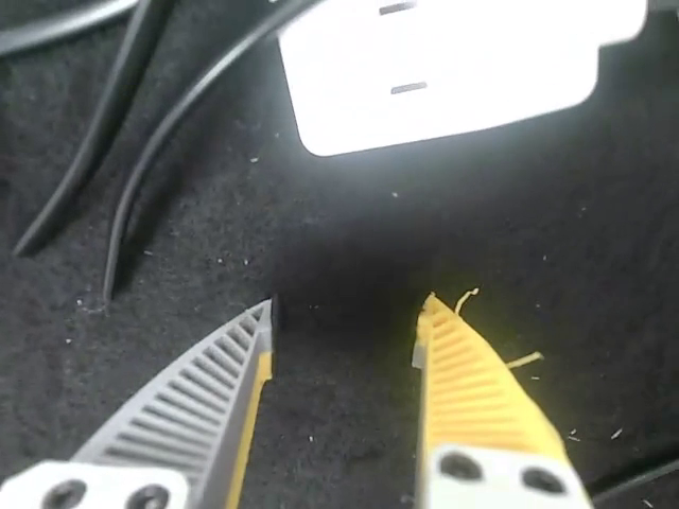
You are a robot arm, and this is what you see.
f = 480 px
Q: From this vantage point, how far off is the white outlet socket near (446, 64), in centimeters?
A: Close to 7.7 cm.
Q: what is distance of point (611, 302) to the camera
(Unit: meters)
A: 0.124 m, roughly.
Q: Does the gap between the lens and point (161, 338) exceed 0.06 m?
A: yes
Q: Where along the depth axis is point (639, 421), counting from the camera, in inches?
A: 5.5 in or so.
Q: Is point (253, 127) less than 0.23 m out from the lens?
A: yes
